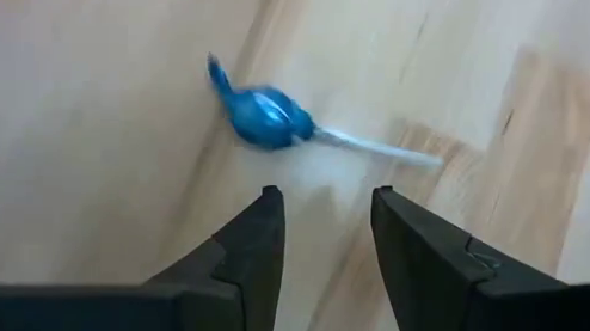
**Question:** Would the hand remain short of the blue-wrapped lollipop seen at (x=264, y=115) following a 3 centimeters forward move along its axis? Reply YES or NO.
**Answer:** NO

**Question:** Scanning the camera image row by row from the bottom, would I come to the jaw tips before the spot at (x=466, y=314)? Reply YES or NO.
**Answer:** NO.

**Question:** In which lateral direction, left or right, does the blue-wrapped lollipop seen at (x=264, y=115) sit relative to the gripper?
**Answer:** Left.

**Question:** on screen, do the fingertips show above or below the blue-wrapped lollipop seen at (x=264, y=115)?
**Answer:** Below.

